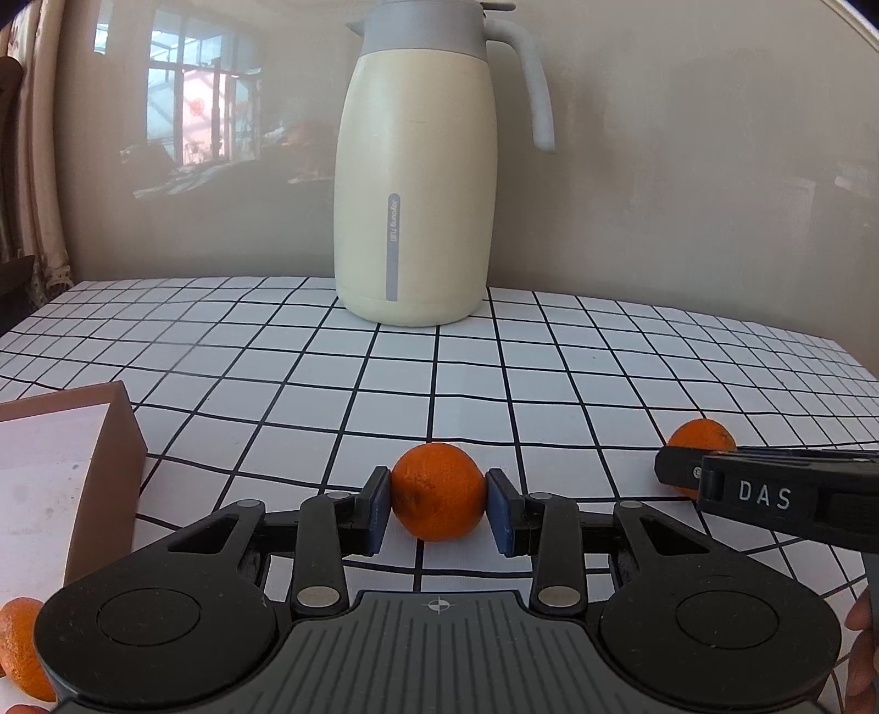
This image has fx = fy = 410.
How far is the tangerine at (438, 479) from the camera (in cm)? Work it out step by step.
Real size ≈ 3.6 cm
Edge pixels: (438, 442), (438, 542)
Size in the image = 542 − 442 = 100 px
Distance from the camera = focal length × real size / size in the image = 410 × 3.6 / 100 = 14.8 cm
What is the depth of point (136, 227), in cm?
40.4
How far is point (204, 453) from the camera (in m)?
0.187
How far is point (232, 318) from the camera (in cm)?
32.0
